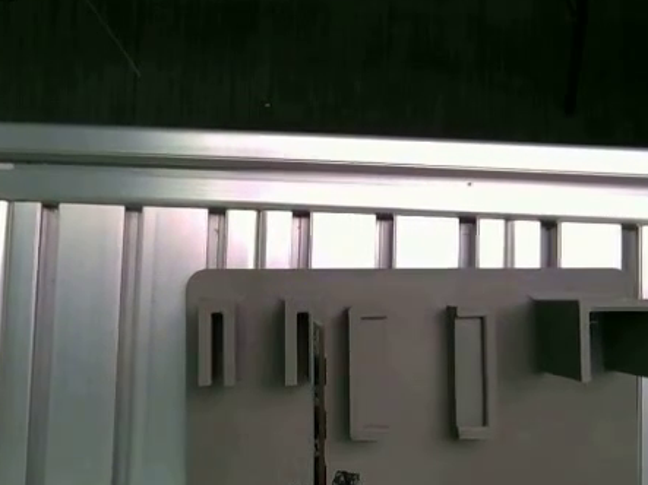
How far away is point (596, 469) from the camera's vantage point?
0.884 feet

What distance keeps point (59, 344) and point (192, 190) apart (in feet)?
0.309

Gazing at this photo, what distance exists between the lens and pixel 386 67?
112.2 centimetres

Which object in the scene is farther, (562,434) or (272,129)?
(272,129)

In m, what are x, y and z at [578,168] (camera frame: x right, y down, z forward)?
(0.122, -0.035, 0.289)

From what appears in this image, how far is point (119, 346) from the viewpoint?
0.260 meters

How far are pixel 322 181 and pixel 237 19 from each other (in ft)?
3.067

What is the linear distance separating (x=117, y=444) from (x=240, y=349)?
0.237 feet

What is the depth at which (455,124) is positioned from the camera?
1121mm

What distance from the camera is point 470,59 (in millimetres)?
1138

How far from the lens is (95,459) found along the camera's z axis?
0.255 metres

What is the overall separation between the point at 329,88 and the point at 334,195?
873mm

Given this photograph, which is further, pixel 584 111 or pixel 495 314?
pixel 584 111

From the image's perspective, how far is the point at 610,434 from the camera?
27.2 centimetres

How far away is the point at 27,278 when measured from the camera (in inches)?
10.19

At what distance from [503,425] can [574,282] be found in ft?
0.245

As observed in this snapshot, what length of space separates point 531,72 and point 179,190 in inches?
40.80

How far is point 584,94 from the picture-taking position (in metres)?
1.151

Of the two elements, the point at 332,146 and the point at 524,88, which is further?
the point at 524,88

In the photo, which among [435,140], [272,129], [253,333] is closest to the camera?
[253,333]

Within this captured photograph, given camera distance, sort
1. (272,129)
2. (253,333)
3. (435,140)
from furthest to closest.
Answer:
(272,129), (435,140), (253,333)

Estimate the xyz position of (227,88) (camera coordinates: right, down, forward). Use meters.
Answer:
(-0.183, -0.291, 1.092)

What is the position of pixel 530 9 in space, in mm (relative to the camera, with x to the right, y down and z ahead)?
(398, -451, 1161)
